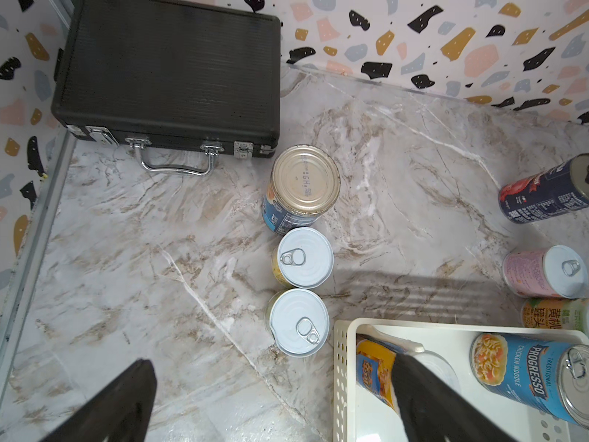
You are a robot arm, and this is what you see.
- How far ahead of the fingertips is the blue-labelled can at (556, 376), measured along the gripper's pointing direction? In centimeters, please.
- Approximately 11.8 cm.
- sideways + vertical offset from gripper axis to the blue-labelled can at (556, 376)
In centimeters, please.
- 32.1 cm to the right and 17.7 cm down.
